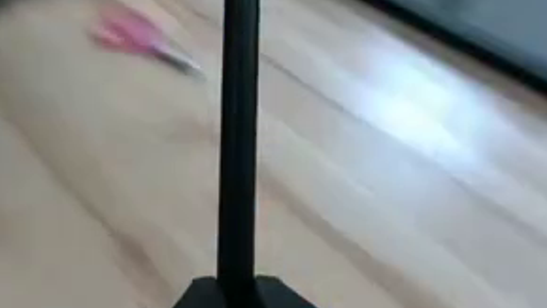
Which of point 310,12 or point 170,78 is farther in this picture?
point 310,12

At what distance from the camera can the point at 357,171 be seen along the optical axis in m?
0.441

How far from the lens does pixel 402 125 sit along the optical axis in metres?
0.483

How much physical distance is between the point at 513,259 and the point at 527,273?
1.1cm

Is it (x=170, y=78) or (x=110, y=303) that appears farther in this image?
(x=170, y=78)

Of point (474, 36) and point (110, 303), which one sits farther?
point (474, 36)

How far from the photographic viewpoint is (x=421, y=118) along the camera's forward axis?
0.492 m

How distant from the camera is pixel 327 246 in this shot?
387mm

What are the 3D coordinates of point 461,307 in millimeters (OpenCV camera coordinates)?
(105, 87, 360)

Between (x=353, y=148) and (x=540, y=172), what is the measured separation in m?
0.127

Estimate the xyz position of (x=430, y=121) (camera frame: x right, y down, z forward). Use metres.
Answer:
(0.117, -0.023, 0.489)

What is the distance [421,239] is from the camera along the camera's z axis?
39.7 centimetres

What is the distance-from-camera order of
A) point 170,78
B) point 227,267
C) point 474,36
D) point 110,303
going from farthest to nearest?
point 474,36
point 170,78
point 110,303
point 227,267

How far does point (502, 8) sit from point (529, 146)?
6.731 ft

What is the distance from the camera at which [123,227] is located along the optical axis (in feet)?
1.273

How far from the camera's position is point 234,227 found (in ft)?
0.319

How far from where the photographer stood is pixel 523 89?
0.527m

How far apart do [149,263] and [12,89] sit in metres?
0.225

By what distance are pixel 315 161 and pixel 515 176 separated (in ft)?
0.446

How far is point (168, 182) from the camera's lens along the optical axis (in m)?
0.422

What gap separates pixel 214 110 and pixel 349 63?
0.132 m

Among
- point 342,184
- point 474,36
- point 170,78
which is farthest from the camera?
point 474,36

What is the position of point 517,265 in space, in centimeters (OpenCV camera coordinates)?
(14.5, 6.8, 38.6)
